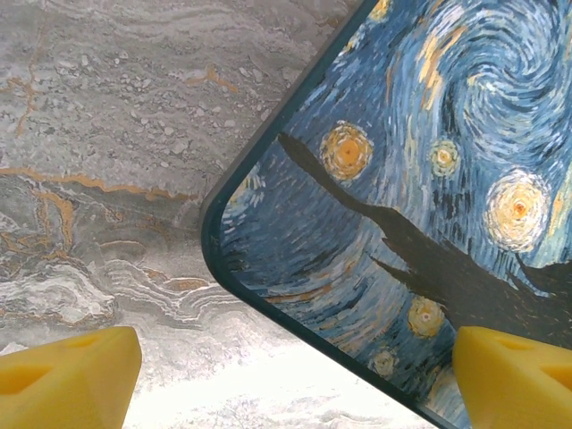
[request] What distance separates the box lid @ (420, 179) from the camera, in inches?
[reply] The camera is 3.4 in from the box lid @ (420, 179).
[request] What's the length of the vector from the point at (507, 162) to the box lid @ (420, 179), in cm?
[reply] Around 2.8 cm, point to point.
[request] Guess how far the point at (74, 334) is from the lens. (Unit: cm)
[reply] Around 13.3 cm.
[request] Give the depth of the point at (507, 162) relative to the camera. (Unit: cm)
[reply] About 9.3 cm.
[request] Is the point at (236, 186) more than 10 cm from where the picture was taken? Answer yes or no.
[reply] No
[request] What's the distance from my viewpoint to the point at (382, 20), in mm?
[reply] The camera is 81 mm from the point at (382, 20).
